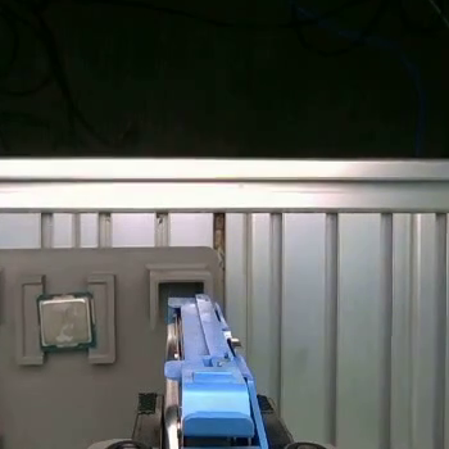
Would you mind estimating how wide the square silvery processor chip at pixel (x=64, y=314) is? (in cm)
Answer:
Approximately 3.5cm.
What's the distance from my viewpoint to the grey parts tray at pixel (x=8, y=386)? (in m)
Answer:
Depth: 0.343m.
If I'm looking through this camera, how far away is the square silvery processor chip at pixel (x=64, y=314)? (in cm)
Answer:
I'd estimate 33.2cm.
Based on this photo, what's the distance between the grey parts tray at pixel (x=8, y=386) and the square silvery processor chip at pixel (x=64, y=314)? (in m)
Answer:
The distance is about 0.067m.
